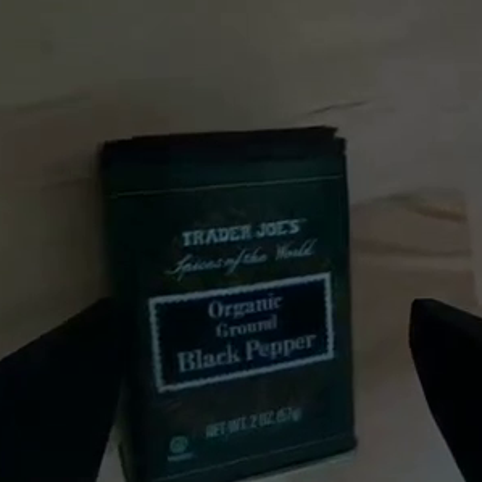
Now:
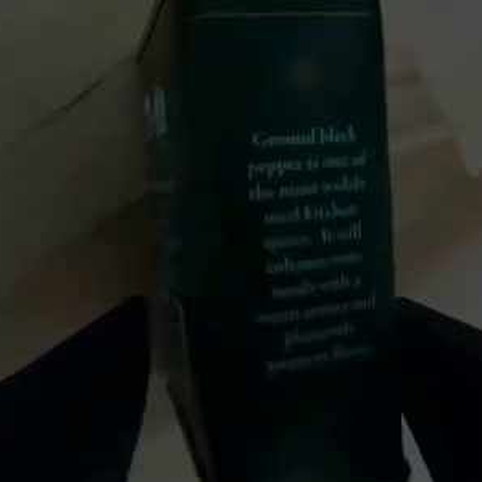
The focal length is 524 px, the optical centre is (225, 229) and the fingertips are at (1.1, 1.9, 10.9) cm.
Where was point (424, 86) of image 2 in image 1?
[468, 222]
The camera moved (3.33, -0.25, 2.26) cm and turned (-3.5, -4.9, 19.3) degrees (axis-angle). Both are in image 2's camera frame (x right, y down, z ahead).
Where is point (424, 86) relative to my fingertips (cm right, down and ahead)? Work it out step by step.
Match in image 1: (468, 222)
Lens distortion: small
Corrected for the turn = (468, 222) rotated by (3.5, 4.9, -19.3) degrees = (504, 98)
Parallax in x = 504 - 424 = 80 px
Pixels from centre = 504 - 225 = 279 px
Depth = (focal length · move right - pixels from centre · move ahead) / parallax = (524 · 3.33 - 279 · 2.26) / 80 = (1744.92 - 630.54) / 80 = 1114.38 / 80 = 13.9 cm
Right of the camera = (x - centre x) · depth / focal length = (424 - 225) · 13.9 / 524 = 5.3 cm
Down from the camera = (y - centre y) · depth / focal length = (86 - 229) · 13.9 / 524 = -3.8 cm
From the fingertips = (right, down, depth) - fingertips = (5.3, -3.8, 13.9) - (1.1, 1.9, 10.9) = (4.2, -5.7, 3.0) cm
Between the fingers? no
